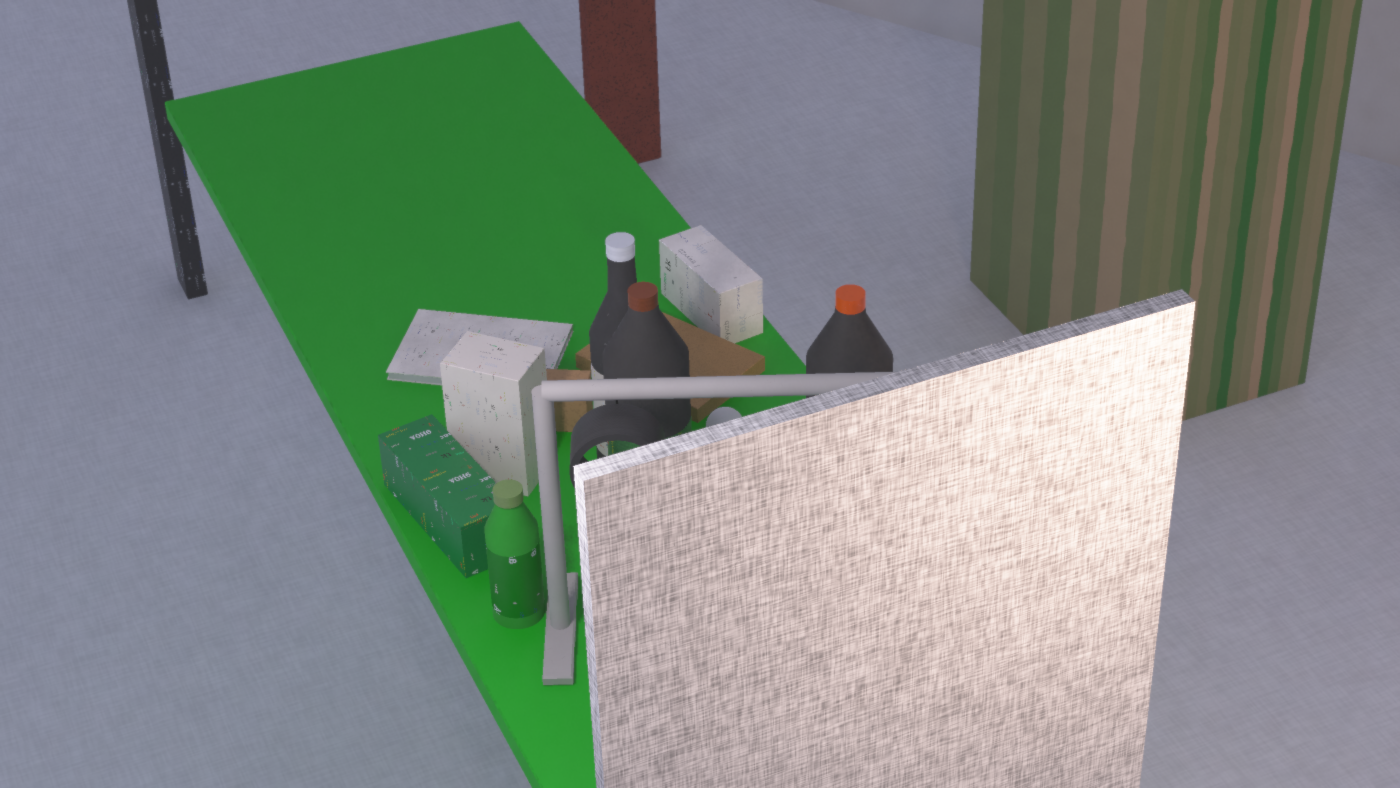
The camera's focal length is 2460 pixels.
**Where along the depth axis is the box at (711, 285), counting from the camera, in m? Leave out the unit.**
2.87

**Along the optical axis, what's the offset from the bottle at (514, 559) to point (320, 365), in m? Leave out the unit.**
0.44

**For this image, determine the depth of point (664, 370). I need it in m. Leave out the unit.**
2.46

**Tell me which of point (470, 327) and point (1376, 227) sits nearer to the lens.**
point (470, 327)

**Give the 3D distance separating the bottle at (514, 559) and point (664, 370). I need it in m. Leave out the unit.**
0.24

